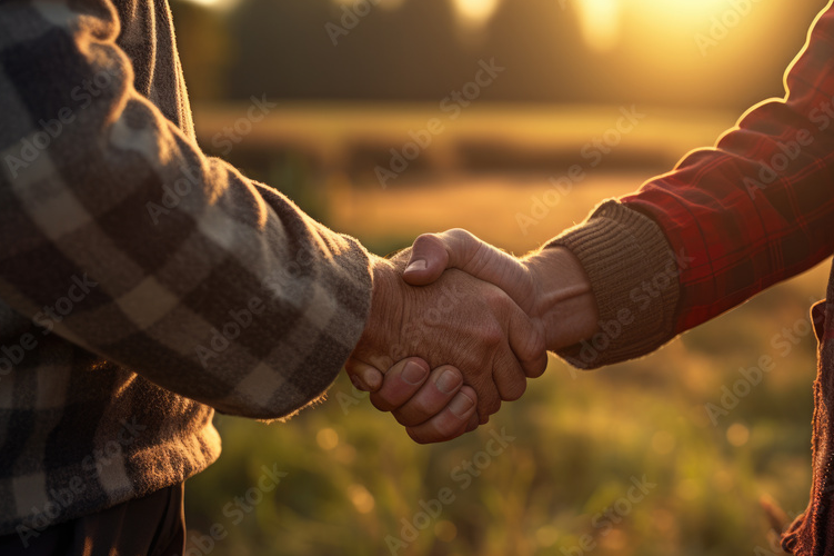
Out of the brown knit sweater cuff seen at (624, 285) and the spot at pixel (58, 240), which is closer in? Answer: The spot at pixel (58, 240).
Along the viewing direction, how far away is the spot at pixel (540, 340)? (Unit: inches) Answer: 24.4 in.
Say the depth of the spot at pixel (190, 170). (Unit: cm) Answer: 41.1 cm.
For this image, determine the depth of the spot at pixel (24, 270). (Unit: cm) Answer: 38.0 cm.
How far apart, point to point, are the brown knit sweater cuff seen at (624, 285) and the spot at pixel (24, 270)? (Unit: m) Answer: 0.347 m.
